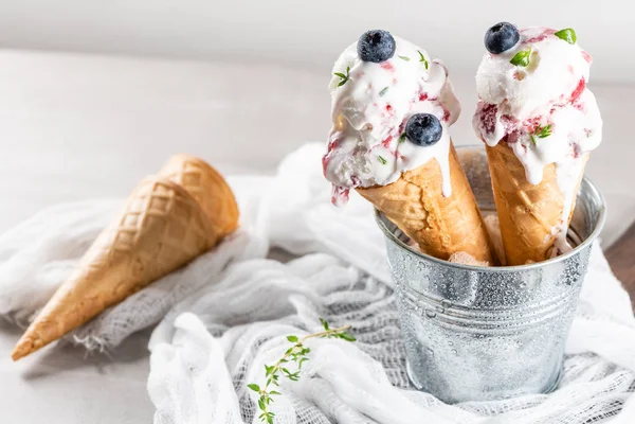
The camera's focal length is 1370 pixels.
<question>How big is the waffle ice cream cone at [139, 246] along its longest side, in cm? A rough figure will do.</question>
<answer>13 centimetres end to end.</answer>
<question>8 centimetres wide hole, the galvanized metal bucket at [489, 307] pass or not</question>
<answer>No</answer>
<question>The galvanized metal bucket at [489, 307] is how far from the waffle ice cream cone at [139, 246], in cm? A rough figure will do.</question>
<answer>~19 centimetres</answer>
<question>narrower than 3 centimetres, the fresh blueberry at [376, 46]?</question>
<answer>Yes</answer>
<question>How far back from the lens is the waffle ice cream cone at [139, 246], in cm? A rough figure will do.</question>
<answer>The depth is 66 centimetres.</answer>
